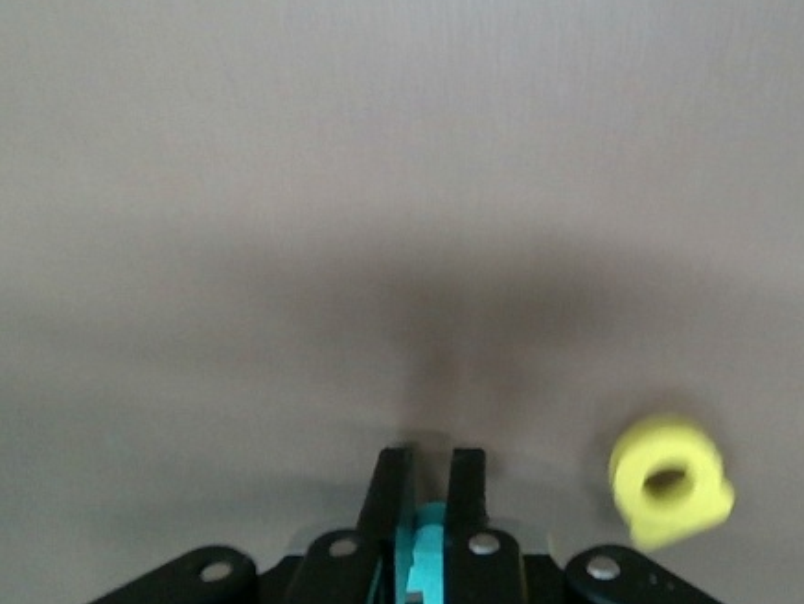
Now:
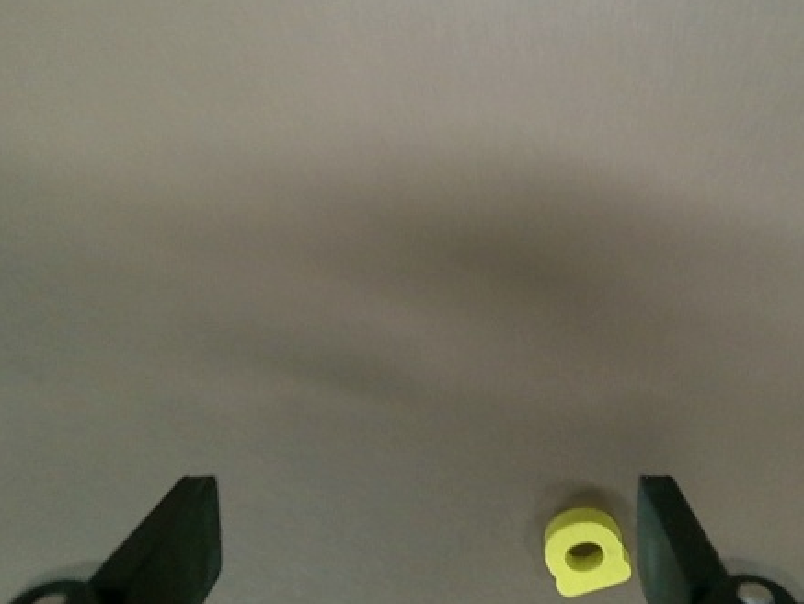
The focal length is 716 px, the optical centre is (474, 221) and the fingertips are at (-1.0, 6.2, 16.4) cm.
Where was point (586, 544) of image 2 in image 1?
[669, 470]
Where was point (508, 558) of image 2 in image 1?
[555, 510]
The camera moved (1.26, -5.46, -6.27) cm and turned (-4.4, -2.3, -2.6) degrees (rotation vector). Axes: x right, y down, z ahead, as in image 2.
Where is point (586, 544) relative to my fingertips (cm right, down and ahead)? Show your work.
Same point in image 1: (669, 470)
Lens distortion: small
Corrected for the turn = (669, 470) rotated by (4.4, 2.3, 2.6) degrees = (685, 421)
Shift in y = 421 − 544 = -123 px
Pixels from centre = 421 − 221 = 200 px
Depth = (focal length × move down − pixels from centre × move ahead) / shift = (716 × (-5.46) − 200 × (-6.27)) / (-123) = (-3909.36 − (-1254)) / (-123) = -2655.36 / (-123) = 21.6 cm
Right of the camera = (x − centre x) × depth / focal length = (586 − 474) × 21.6 / 716 = 3.4 cm
Down from the camera = (y − centre y) × depth / focal length = (544 − 221) × 21.6 / 716 = 9.7 cm
From the fingertips = (right, down, depth) − fingertips = (3.4, 9.7, 21.6) − (-1.0, 6.2, 16.4) = (4.4, 3.5, 5.2) cm
Between the fingers? no
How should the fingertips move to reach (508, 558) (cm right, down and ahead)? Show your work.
Same point in image 1: (555, 510)
Lens distortion: small
Corrected for the turn = (555, 510) rotated by (4.4, 2.3, 2.6) degrees = (570, 453)
Shift in y = 453 − 558 = -105 px
Pixels from centre = 453 − 221 = 232 px
Depth = (focal length × move down − pixels from centre × move ahead) / shift = (716 × (-5.46) − 232 × (-6.27)) / (-105) = (-3909.36 − (-1454.64)) / (-105) = -2454.72 / (-105) = 23.4 cm
Right of the camera = (x − centre x) × depth / focal length = (508 − 474) × 23.4 / 716 = 1.1 cm
Down from the camera = (y − centre y) × depth / focal length = (558 − 221) × 23.4 / 716 = 11.0 cm
From the fingertips = (right, down, depth) − fingertips = (1.1, 11.0, 23.4) − (-1.0, 6.2, 16.4) = (2.1, 4.8, 7.0) cm
Between the fingers? no
